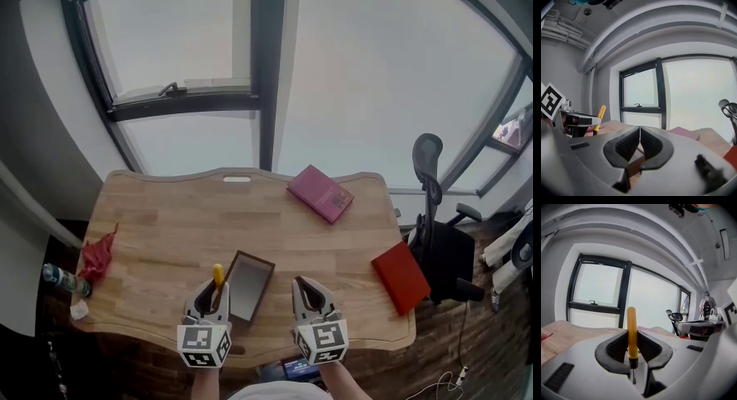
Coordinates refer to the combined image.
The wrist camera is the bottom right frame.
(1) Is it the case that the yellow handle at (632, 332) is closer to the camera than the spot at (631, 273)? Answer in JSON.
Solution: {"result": true}
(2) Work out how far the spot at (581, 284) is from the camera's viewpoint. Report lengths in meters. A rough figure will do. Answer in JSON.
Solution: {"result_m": 0.66}
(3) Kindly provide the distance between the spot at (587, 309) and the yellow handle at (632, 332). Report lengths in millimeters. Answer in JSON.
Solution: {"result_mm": 985}
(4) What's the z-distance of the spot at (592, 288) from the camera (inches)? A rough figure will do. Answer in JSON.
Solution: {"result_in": 29}
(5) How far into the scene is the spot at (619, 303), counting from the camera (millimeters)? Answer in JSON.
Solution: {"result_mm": 885}
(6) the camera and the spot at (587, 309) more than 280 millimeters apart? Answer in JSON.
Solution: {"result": true}
